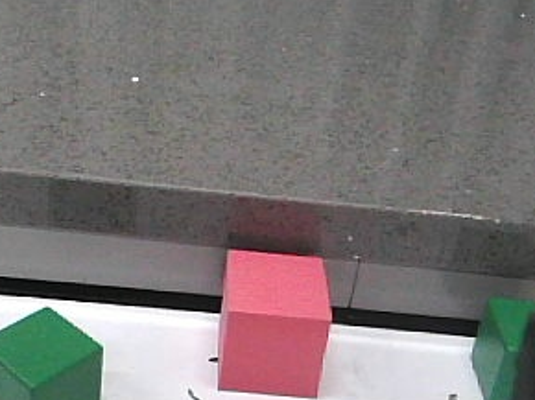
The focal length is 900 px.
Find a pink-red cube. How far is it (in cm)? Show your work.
Position in the image: (275, 305)
Edges: (269, 393), (281, 256)
Size in the image = √((281 - 269)² + (393 - 256)²) = 138 px
Real size ≈ 8.1 cm
Distance = focal length × real size / size in the image = 900 × 8.1 / 138 = 52.8 cm
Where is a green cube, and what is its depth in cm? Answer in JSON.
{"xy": [43, 364], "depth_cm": 46.9}
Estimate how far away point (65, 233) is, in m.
0.57
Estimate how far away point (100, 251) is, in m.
0.58
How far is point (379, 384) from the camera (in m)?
0.55
